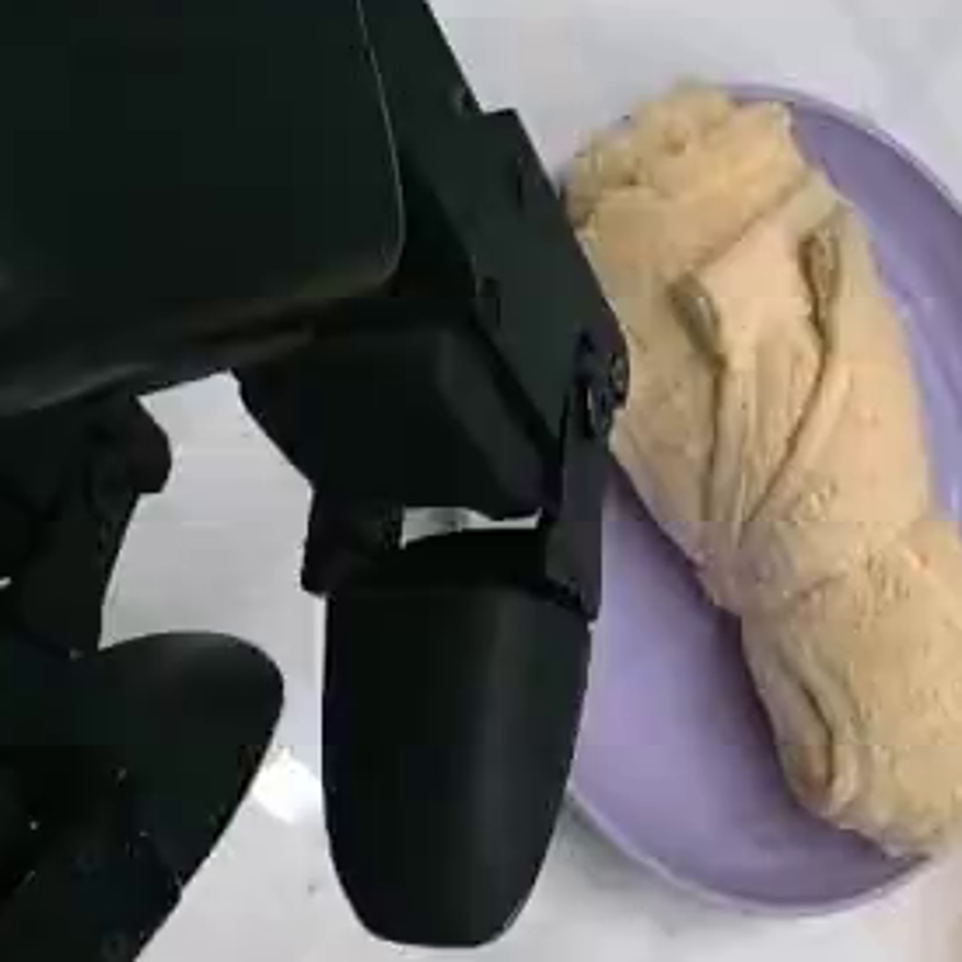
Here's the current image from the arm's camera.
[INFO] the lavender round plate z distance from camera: 13 inches
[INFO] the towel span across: 2 inches
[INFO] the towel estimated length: 7 inches
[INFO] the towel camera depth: 11 inches
